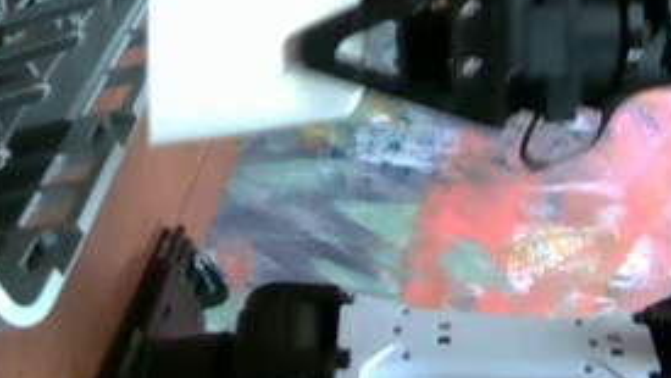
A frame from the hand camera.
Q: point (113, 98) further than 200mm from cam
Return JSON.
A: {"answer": true}
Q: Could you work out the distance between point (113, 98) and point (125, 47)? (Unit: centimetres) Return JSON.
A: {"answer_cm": 7}
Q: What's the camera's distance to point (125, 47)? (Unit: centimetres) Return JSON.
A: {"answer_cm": 52}
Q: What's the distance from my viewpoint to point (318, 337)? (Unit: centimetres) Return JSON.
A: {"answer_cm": 50}
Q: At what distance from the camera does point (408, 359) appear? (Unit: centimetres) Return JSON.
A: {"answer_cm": 49}
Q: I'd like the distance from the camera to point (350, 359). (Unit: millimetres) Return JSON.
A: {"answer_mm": 487}
